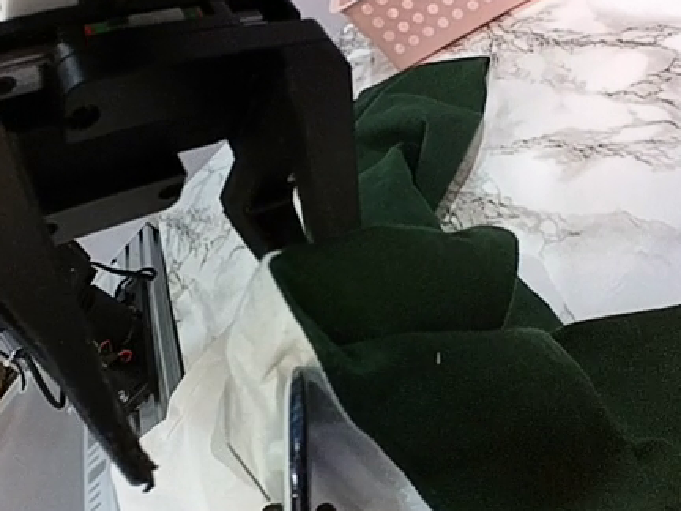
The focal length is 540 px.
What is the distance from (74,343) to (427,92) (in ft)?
1.10

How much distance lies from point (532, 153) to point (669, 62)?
107 mm

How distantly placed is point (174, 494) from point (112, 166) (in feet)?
0.90

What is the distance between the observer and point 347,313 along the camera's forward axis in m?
0.13

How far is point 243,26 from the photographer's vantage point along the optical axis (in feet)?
0.39

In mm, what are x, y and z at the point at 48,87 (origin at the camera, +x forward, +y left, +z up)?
(103, 65, 38)

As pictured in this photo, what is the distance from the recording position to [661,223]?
224mm

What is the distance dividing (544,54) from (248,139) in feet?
0.94

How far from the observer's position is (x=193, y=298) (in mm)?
458

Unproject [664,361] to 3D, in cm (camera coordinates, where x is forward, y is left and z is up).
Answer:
(18.5, -12.9, -4.2)

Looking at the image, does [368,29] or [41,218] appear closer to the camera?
[41,218]

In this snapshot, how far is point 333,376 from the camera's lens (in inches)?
4.89

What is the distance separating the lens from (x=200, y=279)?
0.47 meters

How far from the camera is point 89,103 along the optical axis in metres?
0.10

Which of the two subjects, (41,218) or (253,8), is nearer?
(41,218)

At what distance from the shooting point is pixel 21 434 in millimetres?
583

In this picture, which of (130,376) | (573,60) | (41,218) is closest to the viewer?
(41,218)

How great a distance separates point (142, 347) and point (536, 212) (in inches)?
14.44

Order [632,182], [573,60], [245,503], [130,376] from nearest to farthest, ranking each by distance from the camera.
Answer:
[632,182] → [245,503] → [573,60] → [130,376]

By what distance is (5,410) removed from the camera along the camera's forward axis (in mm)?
672

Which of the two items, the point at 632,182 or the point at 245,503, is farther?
the point at 245,503

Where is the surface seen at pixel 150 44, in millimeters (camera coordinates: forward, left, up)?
(106, 41, 46)

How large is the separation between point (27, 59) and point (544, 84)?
319mm
